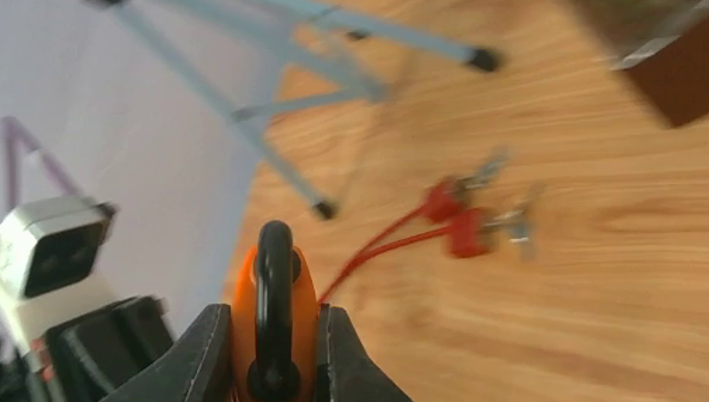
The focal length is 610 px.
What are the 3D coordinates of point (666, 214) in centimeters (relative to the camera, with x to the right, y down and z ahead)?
(17.7, 0.9, 36.6)

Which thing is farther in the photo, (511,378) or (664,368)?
(511,378)

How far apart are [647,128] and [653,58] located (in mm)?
70

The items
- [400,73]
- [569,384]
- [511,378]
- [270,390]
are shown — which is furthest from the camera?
[400,73]

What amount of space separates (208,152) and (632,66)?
642mm

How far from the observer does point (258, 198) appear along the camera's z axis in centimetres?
82.5

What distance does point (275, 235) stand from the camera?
4.46 inches

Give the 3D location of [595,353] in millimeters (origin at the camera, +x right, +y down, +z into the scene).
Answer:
(142, 92, 369)

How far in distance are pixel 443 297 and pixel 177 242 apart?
48.5 cm

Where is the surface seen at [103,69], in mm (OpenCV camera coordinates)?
(-340, -177, 797)

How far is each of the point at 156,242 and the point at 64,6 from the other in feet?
1.096

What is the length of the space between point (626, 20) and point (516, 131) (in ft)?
0.516

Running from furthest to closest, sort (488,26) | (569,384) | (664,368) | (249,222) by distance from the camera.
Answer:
(249,222)
(488,26)
(569,384)
(664,368)

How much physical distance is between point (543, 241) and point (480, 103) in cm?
14.9

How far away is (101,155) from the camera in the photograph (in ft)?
2.595

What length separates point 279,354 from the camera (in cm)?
10.2

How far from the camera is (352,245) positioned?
609mm

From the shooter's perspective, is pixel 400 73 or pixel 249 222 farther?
pixel 249 222

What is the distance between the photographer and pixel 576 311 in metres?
0.390

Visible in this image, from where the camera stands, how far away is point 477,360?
436 millimetres

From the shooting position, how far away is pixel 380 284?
55.2 centimetres

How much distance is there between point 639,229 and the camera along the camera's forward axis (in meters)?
0.376
